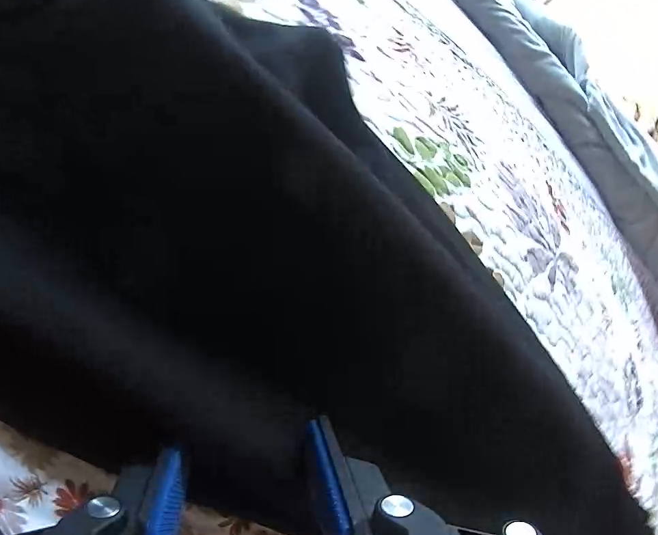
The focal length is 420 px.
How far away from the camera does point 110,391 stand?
0.087 m

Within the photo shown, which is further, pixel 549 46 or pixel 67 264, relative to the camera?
pixel 549 46

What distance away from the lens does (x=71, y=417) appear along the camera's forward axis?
0.278 ft

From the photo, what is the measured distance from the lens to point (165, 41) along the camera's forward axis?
0.103 metres

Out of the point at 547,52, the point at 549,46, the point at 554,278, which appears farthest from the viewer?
the point at 549,46

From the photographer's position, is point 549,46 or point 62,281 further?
point 549,46

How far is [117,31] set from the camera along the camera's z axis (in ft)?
0.321

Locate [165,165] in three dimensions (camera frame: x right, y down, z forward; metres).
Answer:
(-0.044, -0.029, 0.107)

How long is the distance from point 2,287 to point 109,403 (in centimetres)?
4.0

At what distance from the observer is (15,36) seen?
87 mm

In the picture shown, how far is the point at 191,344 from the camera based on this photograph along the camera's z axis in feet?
0.354

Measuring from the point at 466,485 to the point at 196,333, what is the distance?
0.126 metres

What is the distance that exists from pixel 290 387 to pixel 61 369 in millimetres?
67

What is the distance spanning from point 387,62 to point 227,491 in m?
0.329

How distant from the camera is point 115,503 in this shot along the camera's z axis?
0.064m

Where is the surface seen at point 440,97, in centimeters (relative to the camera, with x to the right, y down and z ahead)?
(10.9, -16.0, 36.2)

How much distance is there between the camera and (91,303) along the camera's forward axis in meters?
0.093

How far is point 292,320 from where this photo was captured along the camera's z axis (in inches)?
4.78

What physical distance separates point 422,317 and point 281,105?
7.9cm

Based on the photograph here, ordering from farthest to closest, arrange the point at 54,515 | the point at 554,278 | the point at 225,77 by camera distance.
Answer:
the point at 554,278 > the point at 225,77 > the point at 54,515

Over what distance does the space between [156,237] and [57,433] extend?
2.35 inches

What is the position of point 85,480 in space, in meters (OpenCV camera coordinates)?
(-0.062, 0.055, 0.084)

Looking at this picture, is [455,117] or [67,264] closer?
[67,264]
